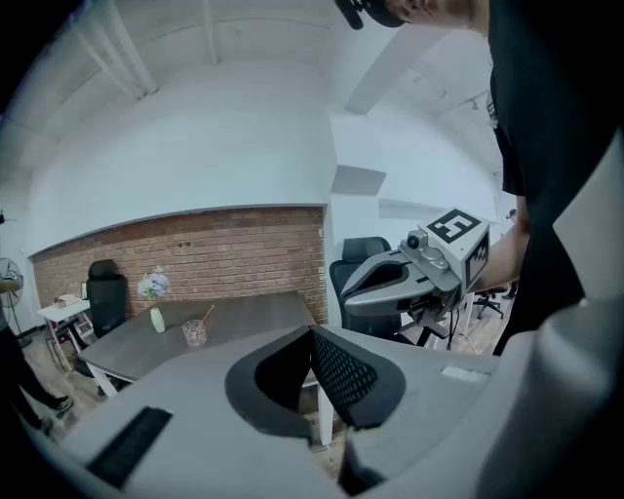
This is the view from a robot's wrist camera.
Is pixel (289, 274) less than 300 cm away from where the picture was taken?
yep

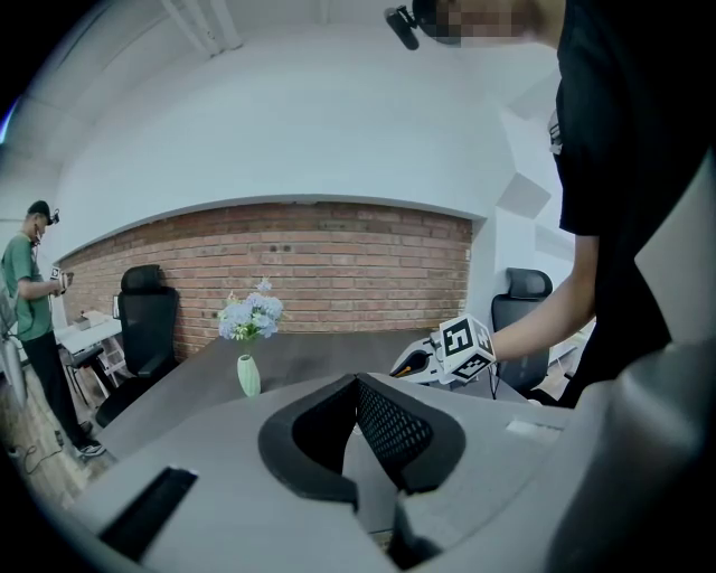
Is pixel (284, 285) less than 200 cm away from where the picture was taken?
yep

